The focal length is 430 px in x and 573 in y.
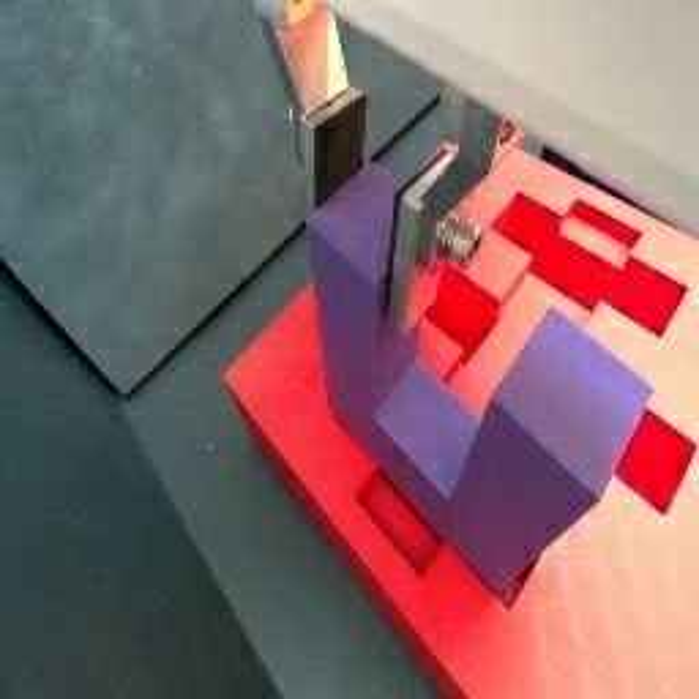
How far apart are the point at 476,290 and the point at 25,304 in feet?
0.984

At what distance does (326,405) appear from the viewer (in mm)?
228

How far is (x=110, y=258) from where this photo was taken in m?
0.306

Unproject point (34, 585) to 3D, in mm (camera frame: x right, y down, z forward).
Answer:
(-101, 58, 139)

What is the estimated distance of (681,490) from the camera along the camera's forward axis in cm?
18.2

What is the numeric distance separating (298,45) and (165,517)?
0.212 metres

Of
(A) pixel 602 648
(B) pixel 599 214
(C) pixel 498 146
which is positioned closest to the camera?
(C) pixel 498 146

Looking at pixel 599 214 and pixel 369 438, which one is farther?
pixel 599 214

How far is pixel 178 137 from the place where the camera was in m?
0.324

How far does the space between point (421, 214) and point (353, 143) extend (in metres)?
0.046

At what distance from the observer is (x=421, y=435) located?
0.628ft

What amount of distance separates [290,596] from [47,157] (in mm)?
271

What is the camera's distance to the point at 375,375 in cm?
17.4

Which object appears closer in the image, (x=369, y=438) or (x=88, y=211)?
(x=369, y=438)

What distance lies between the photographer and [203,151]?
1.090 feet

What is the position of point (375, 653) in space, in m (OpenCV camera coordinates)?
(0.018, 0.116, 0.219)

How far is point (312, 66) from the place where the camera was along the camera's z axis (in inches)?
5.10

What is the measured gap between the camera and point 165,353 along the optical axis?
1.058 ft

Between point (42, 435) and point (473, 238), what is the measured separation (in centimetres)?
20.7

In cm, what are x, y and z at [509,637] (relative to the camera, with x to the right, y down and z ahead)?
(6.6, 8.4, 16.7)

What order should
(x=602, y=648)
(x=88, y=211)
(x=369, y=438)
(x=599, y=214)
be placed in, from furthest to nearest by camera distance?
(x=88, y=211) > (x=599, y=214) > (x=369, y=438) > (x=602, y=648)

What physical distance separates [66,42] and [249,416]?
23.9cm

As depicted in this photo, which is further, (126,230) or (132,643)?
(126,230)
